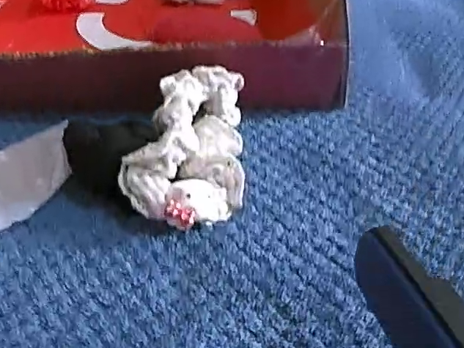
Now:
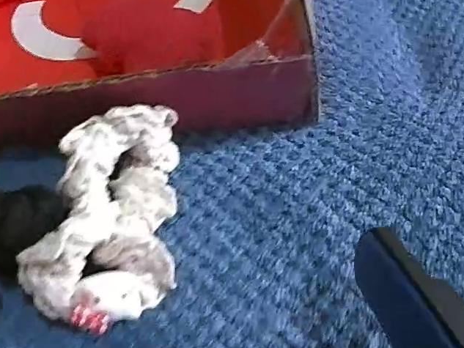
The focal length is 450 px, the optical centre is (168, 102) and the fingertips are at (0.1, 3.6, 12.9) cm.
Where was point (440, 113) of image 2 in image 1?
[438, 108]
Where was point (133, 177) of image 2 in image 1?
[209, 123]
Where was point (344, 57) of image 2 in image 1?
[360, 70]
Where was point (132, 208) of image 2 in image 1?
[209, 142]
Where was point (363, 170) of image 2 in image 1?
[380, 138]
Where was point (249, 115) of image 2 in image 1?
[290, 99]
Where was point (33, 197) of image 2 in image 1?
[129, 126]
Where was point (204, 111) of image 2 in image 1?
[256, 91]
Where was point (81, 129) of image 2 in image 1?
[173, 78]
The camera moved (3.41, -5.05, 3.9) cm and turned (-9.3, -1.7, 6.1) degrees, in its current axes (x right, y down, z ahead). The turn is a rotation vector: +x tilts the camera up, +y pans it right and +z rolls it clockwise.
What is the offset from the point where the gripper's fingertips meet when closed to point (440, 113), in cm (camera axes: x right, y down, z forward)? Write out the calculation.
Same point in image 1: (438, 108)
Lens distortion: large, but it mostly cancels out here
Corrected for the turn = (438, 108) rotated by (9.3, 1.7, -6.1) degrees = (456, 3)
Disparity in y = 3 - 113 = -110 px
Pixels from centre = 3 - 102 = -99 px
Depth = (focal length × move down - pixels from centre × move ahead) / disparity = (450 × (-5.05) - (-99) × 3.9) / (-110) = (-2272.5 - (-386.1)) / (-110) = -1886.4 / (-110) = 17.1 cm
Right of the camera ≈ 11.9 cm
Down from the camera ≈ 0.5 cm
From the fingertips = (right, down, depth) - fingertips = (11.9, 0.5, 17.1) - (0.1, 3.6, 12.9) = (11.8, -3.1, 4.2) cm
Would closing now pinch that exact spot? no
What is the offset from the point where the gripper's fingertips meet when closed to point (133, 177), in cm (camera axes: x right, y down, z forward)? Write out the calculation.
Same point in image 1: (209, 123)
Lens distortion: small
Corrected for the turn = (209, 123) rotated by (9.3, 1.7, -6.1) degrees = (221, 45)
Disparity in y = 45 - 177 = -132 px
Pixels from centre = 45 - 102 = -57 px
Depth = (focal length × move down - pixels from centre × move ahead) / disparity = (450 × (-5.05) - (-57) × 3.9) / (-132) = (-2272.5 - (-222.3)) / (-132) = -2050.2 / (-132) = 15.5 cm
Right of the camera = (x - centre x) × depth / focal length = (133 - 168) × 15.5 / 450 = -1.2 cm
Down from the camera = (y - centre y) × depth / focal length = (177 - 102) × 15.5 / 450 = 2.6 cm
From the fingertips = (right, down, depth) - fingertips = (-1.2, 2.6, 15.5) - (0.1, 3.6, 12.9) = (-1.3, -1.0, 2.6) cm
Would closing now pinch that exact spot? no
